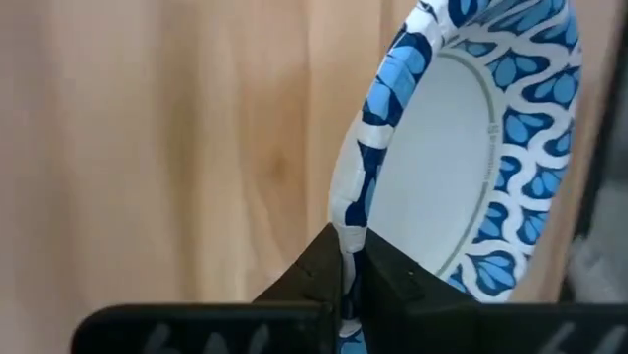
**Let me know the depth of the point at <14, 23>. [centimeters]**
15.0

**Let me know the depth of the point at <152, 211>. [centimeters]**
18.7

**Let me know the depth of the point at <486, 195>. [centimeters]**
16.7

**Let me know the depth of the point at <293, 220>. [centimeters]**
21.0

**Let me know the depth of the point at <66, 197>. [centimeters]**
17.5

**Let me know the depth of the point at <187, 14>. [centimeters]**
16.6

